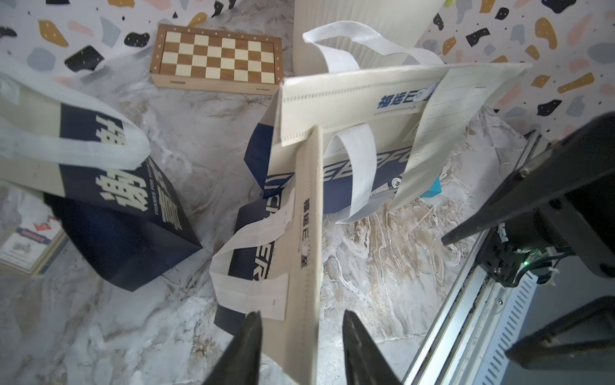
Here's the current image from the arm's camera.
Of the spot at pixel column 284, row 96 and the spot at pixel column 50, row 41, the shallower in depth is the spot at pixel column 284, row 96.
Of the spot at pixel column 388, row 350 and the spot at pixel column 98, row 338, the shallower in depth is the spot at pixel column 98, row 338.
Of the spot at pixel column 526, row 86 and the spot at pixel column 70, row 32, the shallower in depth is the spot at pixel column 70, row 32.
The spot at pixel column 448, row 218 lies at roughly 17 inches from the camera.
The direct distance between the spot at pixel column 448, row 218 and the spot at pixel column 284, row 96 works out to 17 inches.
